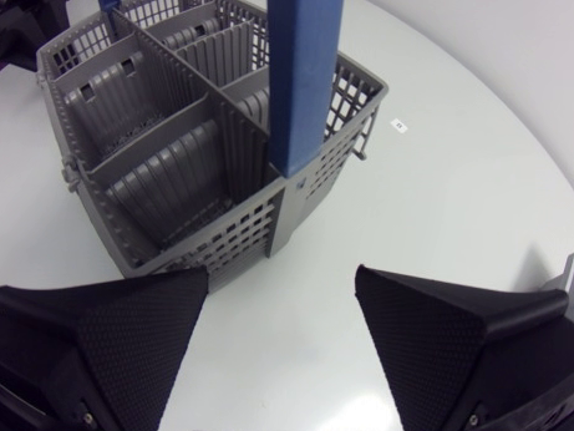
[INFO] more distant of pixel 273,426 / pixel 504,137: pixel 504,137
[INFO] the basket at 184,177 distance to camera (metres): 0.169
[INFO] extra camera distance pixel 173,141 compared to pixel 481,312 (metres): 0.106
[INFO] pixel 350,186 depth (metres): 0.244
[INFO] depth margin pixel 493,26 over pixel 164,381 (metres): 0.221
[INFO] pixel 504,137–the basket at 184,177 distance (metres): 0.415
